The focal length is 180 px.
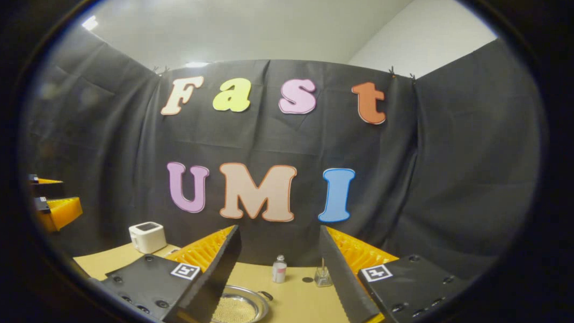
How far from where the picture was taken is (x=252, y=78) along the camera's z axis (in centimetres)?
84.5

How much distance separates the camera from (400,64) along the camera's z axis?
3.124ft

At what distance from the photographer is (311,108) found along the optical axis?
0.847m

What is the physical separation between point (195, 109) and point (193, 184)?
452 mm

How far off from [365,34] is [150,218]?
278.6cm

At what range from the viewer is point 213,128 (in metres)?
0.815

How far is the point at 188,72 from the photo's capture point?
0.813 m

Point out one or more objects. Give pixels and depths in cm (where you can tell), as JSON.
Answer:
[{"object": "glass container", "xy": [322, 277]}, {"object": "small bottle", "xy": [279, 269], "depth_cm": 61.7}, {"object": "white box-shaped appliance", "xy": [147, 236]}]

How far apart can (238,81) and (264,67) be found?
0.179m

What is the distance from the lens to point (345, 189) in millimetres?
816

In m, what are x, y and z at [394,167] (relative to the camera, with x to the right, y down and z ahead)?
(0.580, 0.043, 0.799)

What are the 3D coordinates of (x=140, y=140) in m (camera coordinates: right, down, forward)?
(-0.908, -0.133, 0.767)

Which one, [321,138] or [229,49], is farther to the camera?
[229,49]

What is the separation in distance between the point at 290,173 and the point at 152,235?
84.1 centimetres

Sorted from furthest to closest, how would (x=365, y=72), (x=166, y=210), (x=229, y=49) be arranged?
(x=229, y=49) > (x=365, y=72) > (x=166, y=210)

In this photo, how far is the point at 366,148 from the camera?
830 millimetres

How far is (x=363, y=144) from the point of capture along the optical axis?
2.726ft
